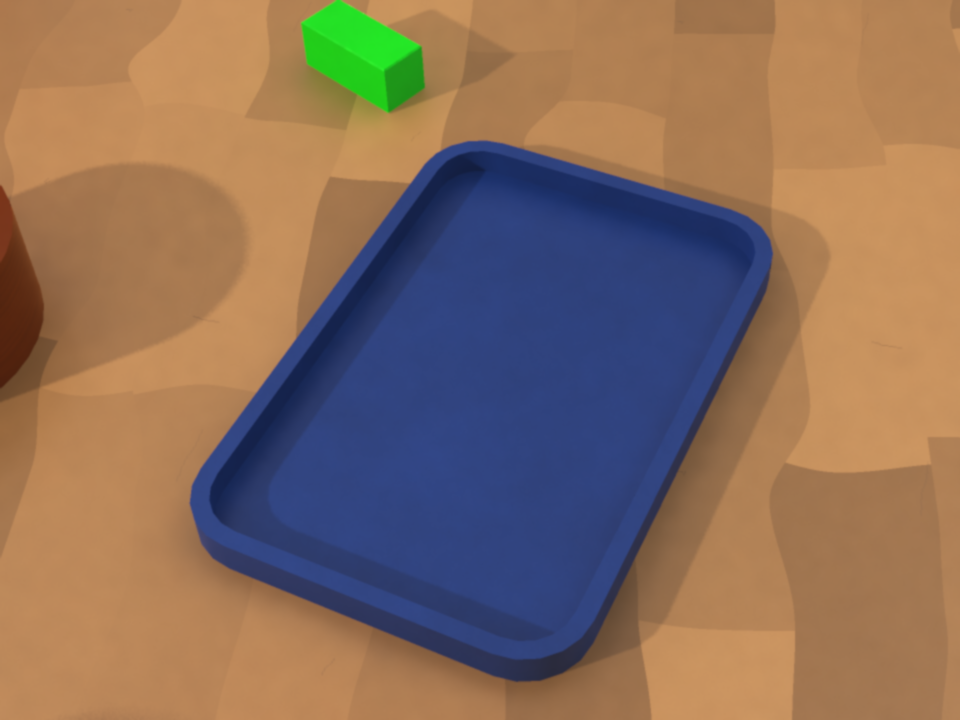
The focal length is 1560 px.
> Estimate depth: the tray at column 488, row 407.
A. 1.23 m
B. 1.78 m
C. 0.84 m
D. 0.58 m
D
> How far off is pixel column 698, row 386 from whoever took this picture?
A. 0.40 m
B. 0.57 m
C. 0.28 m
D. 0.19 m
B
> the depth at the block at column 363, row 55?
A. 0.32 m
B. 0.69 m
B
